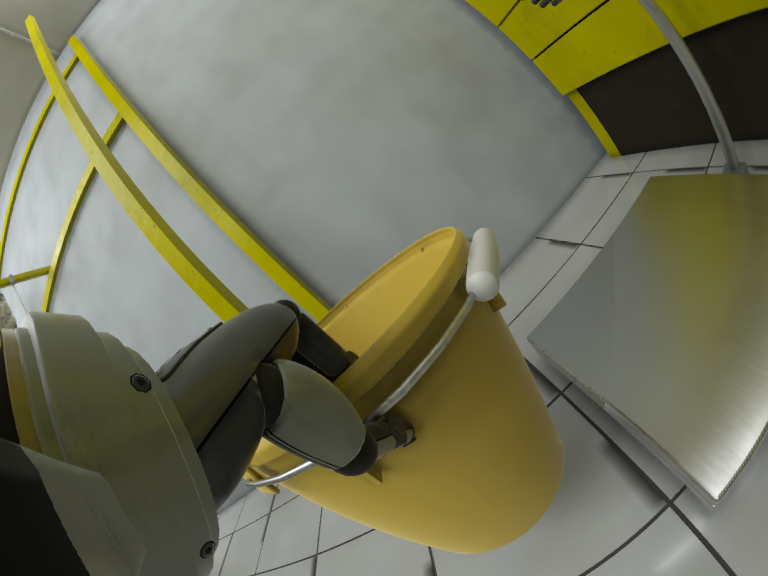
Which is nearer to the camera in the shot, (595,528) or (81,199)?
(595,528)

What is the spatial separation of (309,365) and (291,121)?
898 millimetres

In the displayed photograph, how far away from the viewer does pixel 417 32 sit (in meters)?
0.736

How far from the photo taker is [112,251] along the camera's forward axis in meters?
0.821

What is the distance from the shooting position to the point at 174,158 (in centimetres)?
73.3

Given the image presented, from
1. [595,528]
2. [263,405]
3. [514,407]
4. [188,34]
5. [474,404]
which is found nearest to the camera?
[263,405]

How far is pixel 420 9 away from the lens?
710 mm

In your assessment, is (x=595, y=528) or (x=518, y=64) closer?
(x=595, y=528)

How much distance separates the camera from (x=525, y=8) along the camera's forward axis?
52.7 cm

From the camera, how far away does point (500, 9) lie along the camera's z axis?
0.596 metres

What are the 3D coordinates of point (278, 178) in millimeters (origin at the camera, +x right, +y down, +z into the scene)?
(-326, -338, 828)

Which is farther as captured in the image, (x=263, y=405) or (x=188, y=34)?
(x=188, y=34)

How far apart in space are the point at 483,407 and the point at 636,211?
605 mm

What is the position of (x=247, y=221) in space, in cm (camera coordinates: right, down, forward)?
(-43.3, -21.1, 85.0)

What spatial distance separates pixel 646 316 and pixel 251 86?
1169 millimetres

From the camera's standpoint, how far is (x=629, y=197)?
1.972ft

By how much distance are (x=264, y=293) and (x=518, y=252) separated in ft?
2.819

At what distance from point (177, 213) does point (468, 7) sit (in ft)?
4.263

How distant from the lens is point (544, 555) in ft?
0.768

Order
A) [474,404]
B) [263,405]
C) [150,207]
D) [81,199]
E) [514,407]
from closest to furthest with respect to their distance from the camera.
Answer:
1. [263,405]
2. [474,404]
3. [514,407]
4. [150,207]
5. [81,199]

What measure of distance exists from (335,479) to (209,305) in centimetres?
47.1

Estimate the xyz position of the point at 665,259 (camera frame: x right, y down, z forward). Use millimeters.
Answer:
(461, -47, 324)

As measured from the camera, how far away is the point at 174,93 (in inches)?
28.14
